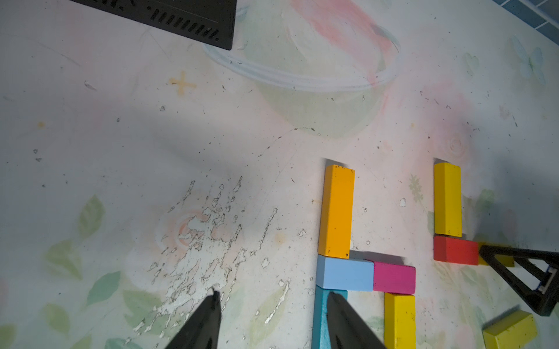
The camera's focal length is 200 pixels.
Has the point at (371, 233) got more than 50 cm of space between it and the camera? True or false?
False
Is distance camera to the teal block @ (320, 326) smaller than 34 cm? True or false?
True
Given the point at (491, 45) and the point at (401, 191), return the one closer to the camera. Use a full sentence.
Weighing the point at (491, 45) against the point at (401, 191) for camera distance, the nearer is the point at (401, 191).
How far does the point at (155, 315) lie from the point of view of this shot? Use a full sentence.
The distance between the camera and the point at (155, 315) comes out to 16.1 cm.
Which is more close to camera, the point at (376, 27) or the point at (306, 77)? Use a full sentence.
In this photo, of the point at (376, 27) and the point at (306, 77), the one closer to the camera is the point at (306, 77).
